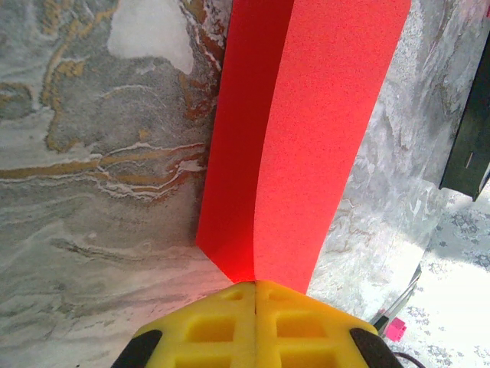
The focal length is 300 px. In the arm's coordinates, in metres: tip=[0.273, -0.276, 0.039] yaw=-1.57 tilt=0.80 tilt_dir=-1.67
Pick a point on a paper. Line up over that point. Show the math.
Paper: at (306, 138)
Going straight down, the gripper lands at: (201, 256)
Error right in the image ≈ 0.029 m
Error up in the image ≈ 0.043 m
Image right, in the arm's axes = (cos(yaw), sin(yaw)) = (cos(-1.57), sin(-1.57)) = (0.001, -1.000)
Image up, in the arm's axes = (-sin(yaw), cos(yaw)) = (1.000, 0.001)
Move = error right · image right + error up · image up = 0.029 · (0.001, -1.000) + 0.043 · (1.000, 0.001) = (0.043, -0.029) m
Target = tip + move = (0.273, -0.276) + (0.043, -0.029) = (0.316, -0.305) m
Length of the move = √(0.043² + (-0.029)²) = 0.052 m
Lined up already (within 0.02 m)? 0.052 ≥ 0.02, so no
